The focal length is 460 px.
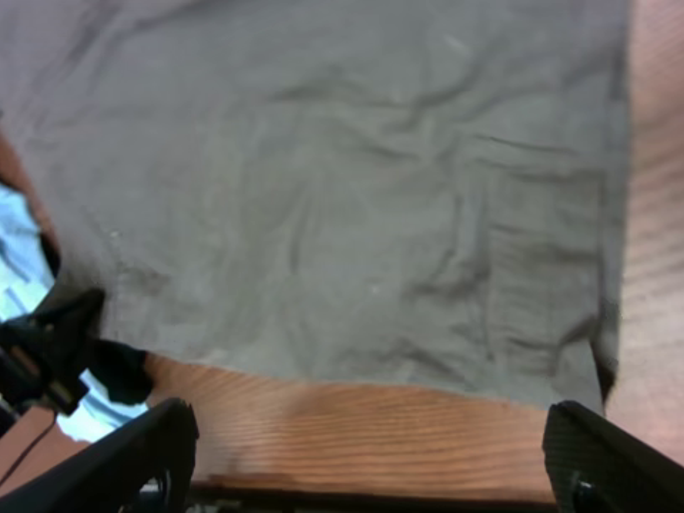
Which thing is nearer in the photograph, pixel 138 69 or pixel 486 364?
pixel 486 364

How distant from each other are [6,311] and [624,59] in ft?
2.328

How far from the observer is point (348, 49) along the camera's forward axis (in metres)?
0.232

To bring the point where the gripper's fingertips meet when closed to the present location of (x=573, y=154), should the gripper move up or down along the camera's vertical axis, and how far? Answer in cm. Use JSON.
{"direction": "up", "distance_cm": 7.9}

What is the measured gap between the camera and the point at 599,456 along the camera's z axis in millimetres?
71

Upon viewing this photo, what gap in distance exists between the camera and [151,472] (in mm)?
79

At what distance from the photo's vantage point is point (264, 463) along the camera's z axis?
0.470m

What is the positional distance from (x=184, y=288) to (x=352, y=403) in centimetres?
16.8

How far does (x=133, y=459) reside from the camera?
0.074m

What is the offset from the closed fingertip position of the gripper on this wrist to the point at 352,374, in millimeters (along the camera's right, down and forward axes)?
(2, 46, 222)

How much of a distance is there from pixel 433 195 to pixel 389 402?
0.548ft

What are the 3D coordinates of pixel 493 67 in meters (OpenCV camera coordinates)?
(0.067, -0.083, 0.199)

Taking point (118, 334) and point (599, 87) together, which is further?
point (118, 334)

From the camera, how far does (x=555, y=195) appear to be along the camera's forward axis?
0.661ft

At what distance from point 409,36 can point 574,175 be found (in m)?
0.099

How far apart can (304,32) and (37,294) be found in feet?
1.527

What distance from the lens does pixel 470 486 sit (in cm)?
32.4

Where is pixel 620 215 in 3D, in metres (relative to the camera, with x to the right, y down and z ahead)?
(0.123, -0.018, 0.195)

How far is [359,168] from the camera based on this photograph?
10.06 inches

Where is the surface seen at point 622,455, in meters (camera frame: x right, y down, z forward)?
(0.041, 0.029, 0.065)

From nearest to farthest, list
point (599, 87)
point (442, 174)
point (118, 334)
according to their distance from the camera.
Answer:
point (599, 87), point (442, 174), point (118, 334)

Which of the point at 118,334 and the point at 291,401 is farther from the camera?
the point at 118,334

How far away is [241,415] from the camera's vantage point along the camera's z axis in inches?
17.84

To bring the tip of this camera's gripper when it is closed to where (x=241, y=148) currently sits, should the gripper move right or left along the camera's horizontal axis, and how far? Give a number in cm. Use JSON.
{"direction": "left", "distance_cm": 6.9}

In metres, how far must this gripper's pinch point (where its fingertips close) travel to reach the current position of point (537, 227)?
0.150

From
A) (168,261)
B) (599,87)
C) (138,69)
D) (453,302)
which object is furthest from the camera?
(168,261)

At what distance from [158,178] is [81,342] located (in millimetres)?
198
